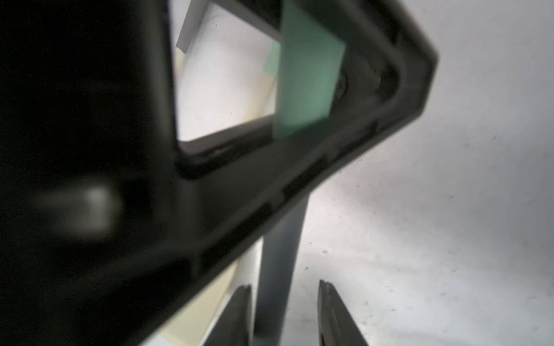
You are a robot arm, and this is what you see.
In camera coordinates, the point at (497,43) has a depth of 0.147 metres.
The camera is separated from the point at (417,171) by 0.160 metres.
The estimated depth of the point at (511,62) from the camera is 0.144 metres.
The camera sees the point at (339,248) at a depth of 0.177 metres.
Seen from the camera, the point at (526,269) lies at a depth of 0.139 metres.
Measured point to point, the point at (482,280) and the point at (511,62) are 0.136 metres apart.
